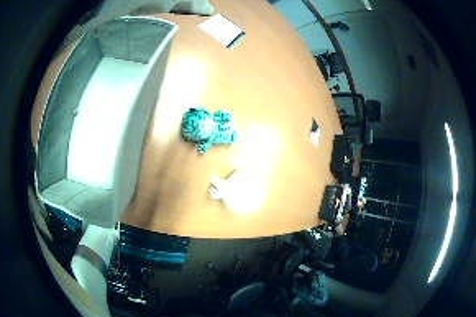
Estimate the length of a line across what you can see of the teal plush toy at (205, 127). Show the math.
True size ≈ 12.4 cm
Edges: (181, 135), (230, 120)
Size in pixels = sqrt((230 - 181)^2 + (135 - 120)^2) = 51 px
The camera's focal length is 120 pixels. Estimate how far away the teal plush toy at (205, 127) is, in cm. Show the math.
Distance = focal length * true size / size in pixels = 120 * 12.4 / 51 = 29.2 cm
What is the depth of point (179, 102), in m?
0.275
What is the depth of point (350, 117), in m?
2.499
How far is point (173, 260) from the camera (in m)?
0.319
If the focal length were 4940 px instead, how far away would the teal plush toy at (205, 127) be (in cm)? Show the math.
Distance = focal length * true size / size in pixels = 4940 * 12.4 / 51 = 1201.1 cm
